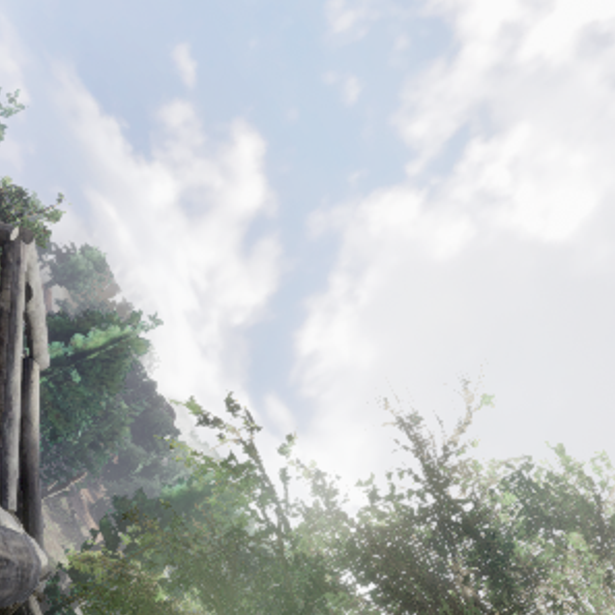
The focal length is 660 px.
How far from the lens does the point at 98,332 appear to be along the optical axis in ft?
104

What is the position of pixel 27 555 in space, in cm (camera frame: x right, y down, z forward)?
(-120, 111, 292)

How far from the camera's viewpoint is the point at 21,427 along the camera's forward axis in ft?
53.9

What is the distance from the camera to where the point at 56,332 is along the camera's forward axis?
111 feet

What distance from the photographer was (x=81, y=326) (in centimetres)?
3414

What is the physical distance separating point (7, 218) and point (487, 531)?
77.8 ft

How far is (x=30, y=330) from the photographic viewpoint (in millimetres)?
16230

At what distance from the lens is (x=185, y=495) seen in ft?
90.4

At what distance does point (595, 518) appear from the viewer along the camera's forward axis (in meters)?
4.47

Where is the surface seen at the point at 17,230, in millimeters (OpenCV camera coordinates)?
(-5473, -1300, 13821)

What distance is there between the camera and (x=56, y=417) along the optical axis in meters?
31.5

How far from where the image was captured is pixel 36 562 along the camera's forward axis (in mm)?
2996

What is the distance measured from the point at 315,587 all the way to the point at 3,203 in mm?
23886

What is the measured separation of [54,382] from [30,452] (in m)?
17.1

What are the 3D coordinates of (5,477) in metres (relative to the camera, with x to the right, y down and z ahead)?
(-4.96, 2.95, 11.42)
